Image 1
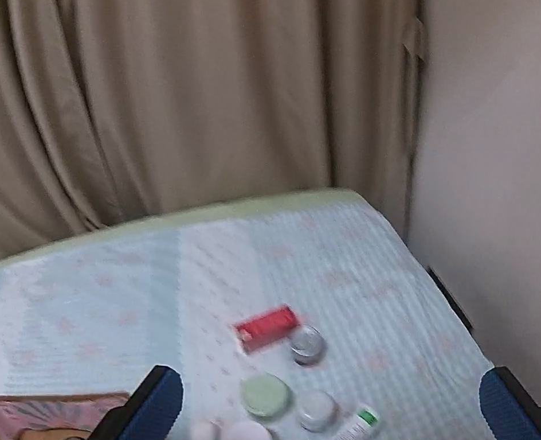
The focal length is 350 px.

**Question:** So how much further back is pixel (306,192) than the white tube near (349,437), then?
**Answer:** 59 cm.

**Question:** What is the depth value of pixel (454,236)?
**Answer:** 76 cm.

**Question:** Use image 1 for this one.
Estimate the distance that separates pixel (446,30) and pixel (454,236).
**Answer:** 50 cm.

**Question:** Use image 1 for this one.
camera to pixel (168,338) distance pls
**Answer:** 58 cm.

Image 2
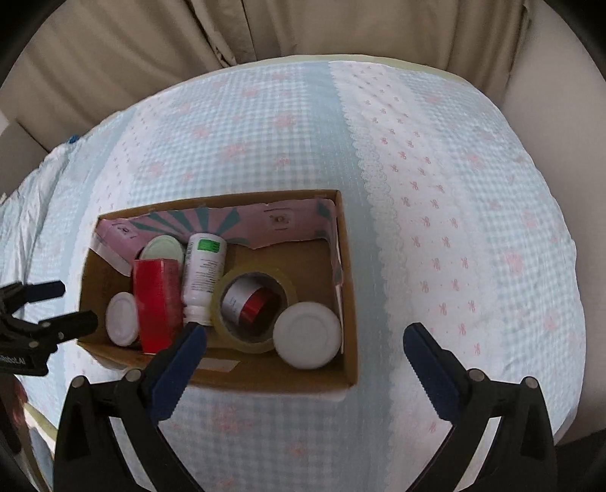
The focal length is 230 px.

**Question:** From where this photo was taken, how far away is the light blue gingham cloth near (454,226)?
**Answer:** 26 cm.

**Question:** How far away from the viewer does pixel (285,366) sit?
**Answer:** 21 cm.

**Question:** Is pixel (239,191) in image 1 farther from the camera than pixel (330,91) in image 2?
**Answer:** Yep.

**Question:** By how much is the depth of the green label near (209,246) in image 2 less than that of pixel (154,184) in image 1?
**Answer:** 69 cm.

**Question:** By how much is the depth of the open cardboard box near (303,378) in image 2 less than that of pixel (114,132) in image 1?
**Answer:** 66 cm.

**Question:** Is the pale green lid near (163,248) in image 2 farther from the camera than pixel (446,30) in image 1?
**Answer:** Nope.

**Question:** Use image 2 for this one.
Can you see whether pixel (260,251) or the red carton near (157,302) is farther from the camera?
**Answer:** Pixel (260,251).

